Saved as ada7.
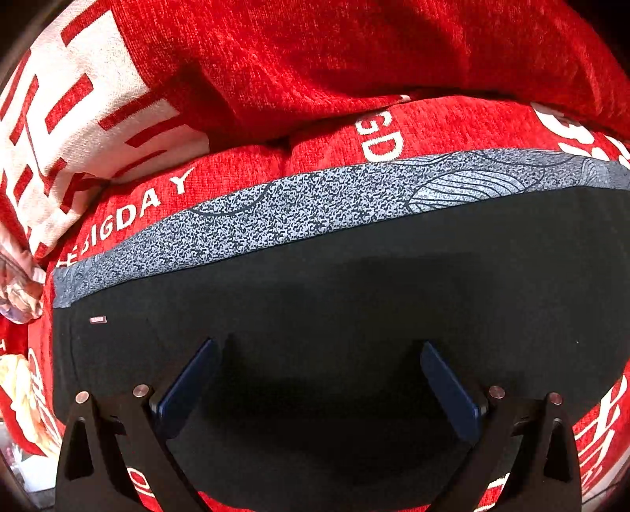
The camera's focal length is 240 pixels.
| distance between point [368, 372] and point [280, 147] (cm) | 18.0 |
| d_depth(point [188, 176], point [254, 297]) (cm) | 5.6 |
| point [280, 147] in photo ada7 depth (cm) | 18.8 |
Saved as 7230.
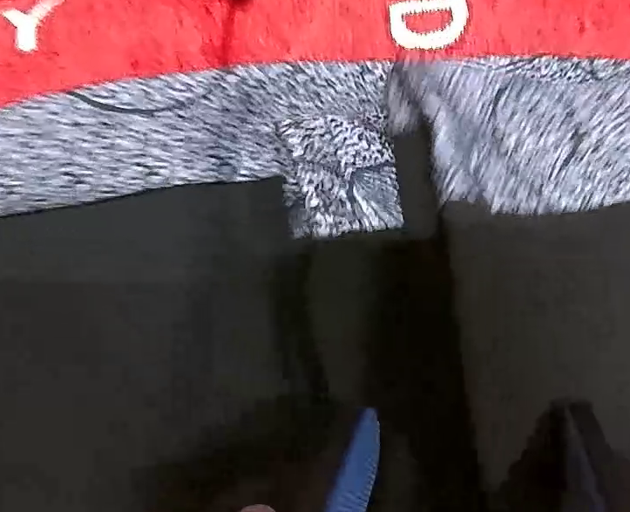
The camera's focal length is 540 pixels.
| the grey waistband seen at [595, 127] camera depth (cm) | 17.5 |
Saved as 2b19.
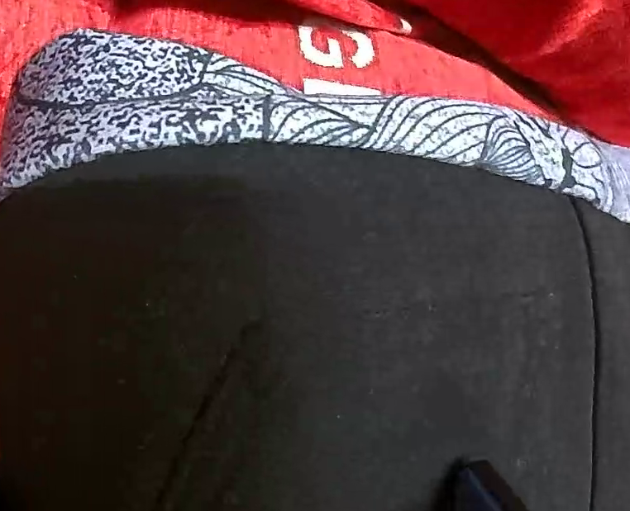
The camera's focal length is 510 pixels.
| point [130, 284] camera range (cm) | 8.8 |
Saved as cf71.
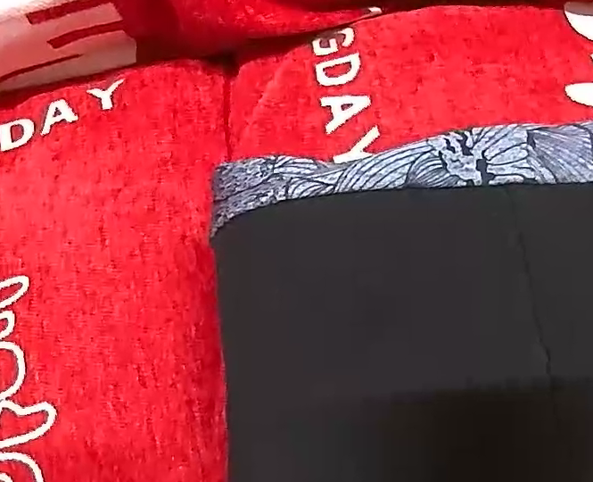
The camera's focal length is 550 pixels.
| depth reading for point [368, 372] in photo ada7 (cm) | 10.9 |
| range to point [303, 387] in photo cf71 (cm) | 24.5 |
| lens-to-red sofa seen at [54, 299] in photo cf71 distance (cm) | 34.5 |
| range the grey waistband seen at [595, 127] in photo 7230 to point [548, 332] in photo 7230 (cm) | 8.2 |
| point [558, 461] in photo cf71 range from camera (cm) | 21.3 |
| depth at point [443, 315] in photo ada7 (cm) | 10.6 |
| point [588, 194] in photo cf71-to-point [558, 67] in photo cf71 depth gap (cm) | 11.0 |
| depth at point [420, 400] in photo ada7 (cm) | 9.9 |
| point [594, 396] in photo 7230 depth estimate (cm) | 14.7 |
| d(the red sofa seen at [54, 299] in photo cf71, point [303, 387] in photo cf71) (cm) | 19.7 |
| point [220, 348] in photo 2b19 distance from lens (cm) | 8.9 |
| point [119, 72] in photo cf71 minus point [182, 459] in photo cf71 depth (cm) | 10.9 |
